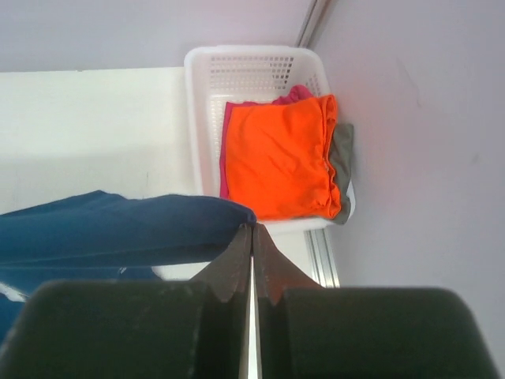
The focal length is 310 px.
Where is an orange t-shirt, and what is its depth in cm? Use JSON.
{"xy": [281, 153], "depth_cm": 57.3}
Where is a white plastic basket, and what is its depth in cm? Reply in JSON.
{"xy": [252, 67], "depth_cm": 62.4}
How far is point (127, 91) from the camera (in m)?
0.636
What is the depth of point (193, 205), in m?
0.163
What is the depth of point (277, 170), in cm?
56.5
